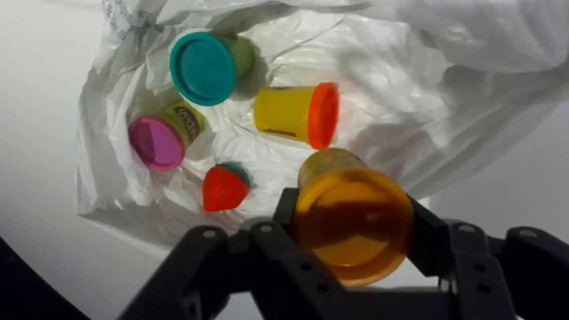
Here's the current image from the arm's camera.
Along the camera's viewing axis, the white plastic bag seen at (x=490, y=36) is 22.0 cm out.
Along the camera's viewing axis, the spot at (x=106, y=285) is 56.2 cm out.
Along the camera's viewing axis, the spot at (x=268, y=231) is 12.2 cm out.
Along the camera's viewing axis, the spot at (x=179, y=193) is 34.1 cm out.
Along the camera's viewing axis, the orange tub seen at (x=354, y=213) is 14.5 cm out.
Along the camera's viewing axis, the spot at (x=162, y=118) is 28.7 cm out.
